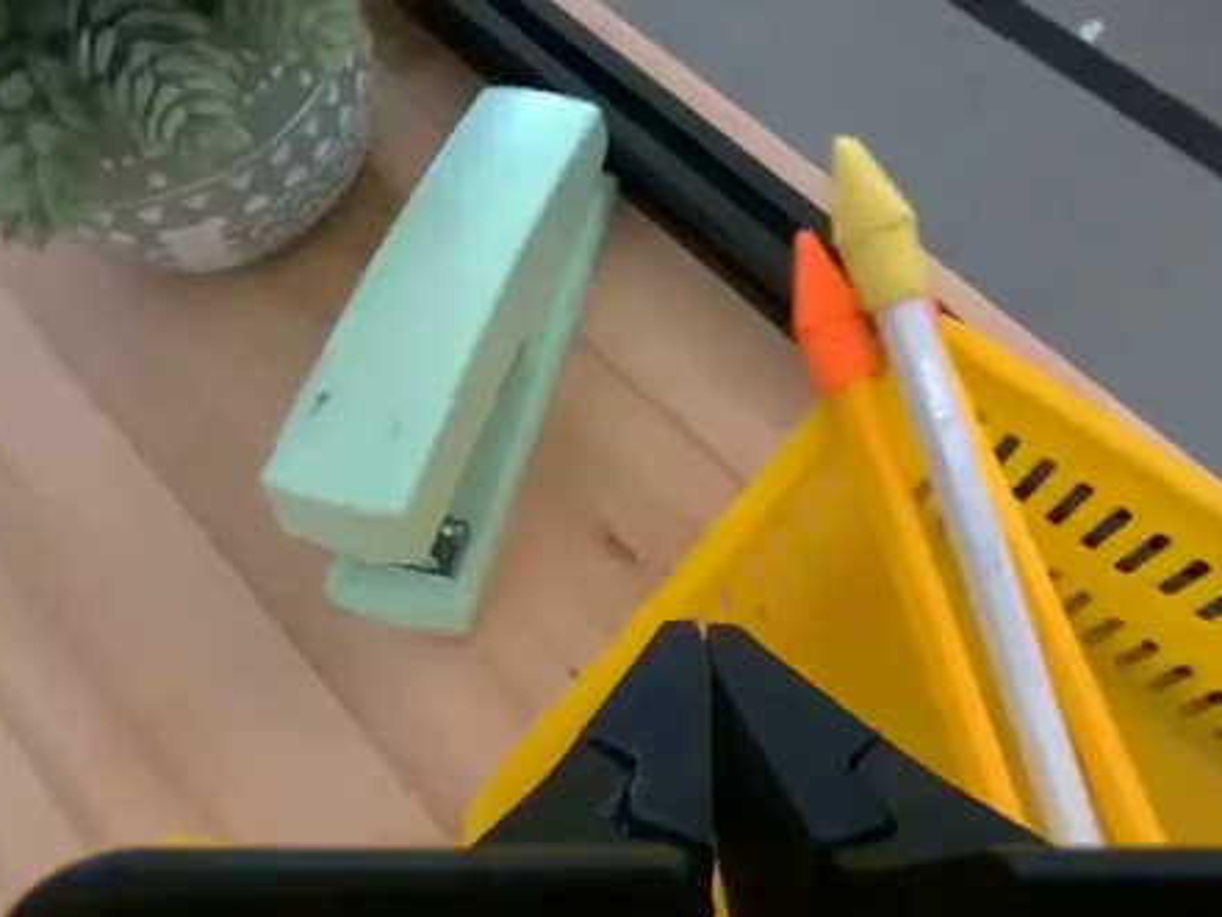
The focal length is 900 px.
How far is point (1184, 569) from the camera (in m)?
0.149
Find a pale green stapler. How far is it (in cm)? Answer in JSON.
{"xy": [419, 411], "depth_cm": 15.6}
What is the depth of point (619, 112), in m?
0.218
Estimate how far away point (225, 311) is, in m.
0.226
